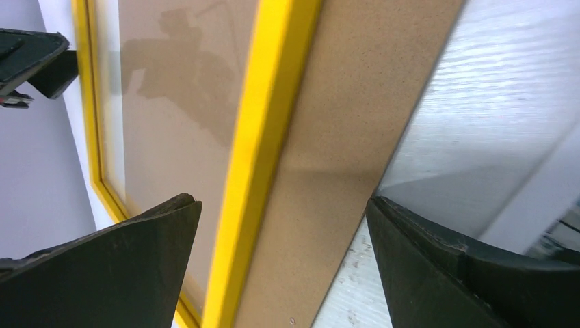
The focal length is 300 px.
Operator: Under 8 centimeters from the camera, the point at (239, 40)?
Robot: No.
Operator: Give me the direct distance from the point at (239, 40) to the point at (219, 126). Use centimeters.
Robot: 6 centimeters.
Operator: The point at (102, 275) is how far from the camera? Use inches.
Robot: 3 inches.
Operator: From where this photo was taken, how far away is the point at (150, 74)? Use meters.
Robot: 0.27 meters.
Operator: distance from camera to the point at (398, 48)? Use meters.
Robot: 0.12 meters.
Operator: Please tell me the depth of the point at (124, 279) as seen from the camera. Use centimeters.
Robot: 8 centimeters.
